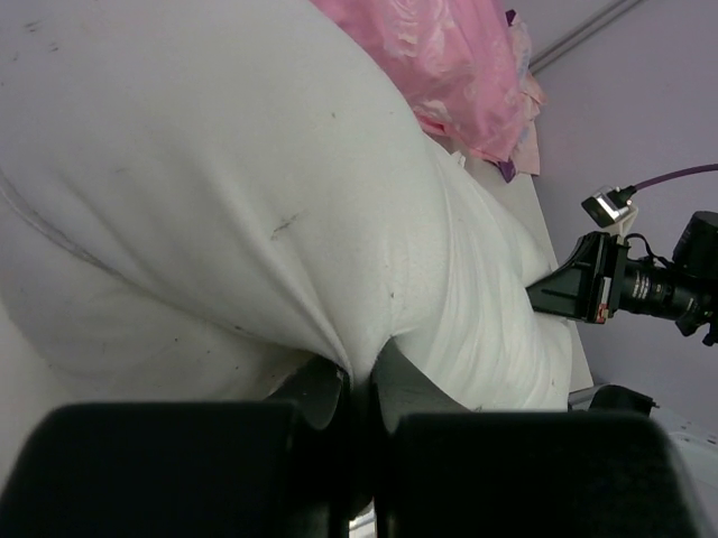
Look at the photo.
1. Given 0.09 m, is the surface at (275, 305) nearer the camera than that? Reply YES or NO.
NO.
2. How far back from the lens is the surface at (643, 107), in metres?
Somewhere near 0.866 m.
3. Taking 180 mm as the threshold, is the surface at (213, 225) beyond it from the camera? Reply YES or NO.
NO.
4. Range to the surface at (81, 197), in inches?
Depth: 5.3 in.
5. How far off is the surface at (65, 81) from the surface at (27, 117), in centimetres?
roughly 1.6 cm
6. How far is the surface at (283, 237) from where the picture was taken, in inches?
Around 5.1 in.
